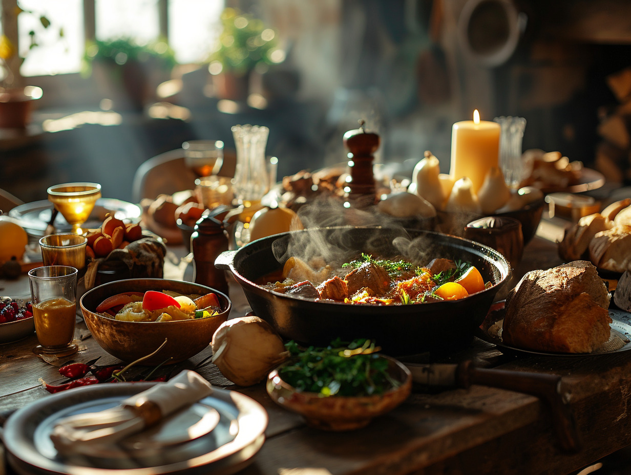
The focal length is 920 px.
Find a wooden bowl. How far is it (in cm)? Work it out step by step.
Location: (151, 331)
Edges: (84, 319), (225, 320)
Span in pixels = √((225 − 84)² + (320 − 319)²) = 141 px
True span ≈ 16.2 cm
Depth = focal length × true span / span in pixels = 920 × 16.2 / 141 = 105.7 cm
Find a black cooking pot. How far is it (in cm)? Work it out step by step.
Location: (366, 317)
Edges: (215, 264), (492, 300)
Span in pixels = √((492 − 215)² + (300 − 264)²) = 279 px
True span ≈ 31.9 cm
Depth = focal length × true span / span in pixels = 920 × 31.9 / 279 = 105.2 cm
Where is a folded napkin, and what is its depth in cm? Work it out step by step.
Location: (127, 415)
Edges: (54, 445), (208, 382)
Span in pixels = √((208 − 54)² + (445 − 382)²) = 166 px
True span ≈ 15.8 cm
Depth = focal length × true span / span in pixels = 920 × 15.8 / 166 = 87.6 cm
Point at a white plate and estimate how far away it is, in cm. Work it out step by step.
Location: (96, 218)
Edges: (10, 216), (141, 211)
Span in pixels = √((141 − 10)² + (216 − 211)²) = 131 px
True span ≈ 22.9 cm
Depth = focal length × true span / span in pixels = 920 × 22.9 / 131 = 160.8 cm
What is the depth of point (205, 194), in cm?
161.5
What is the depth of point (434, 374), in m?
0.997
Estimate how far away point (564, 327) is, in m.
1.058
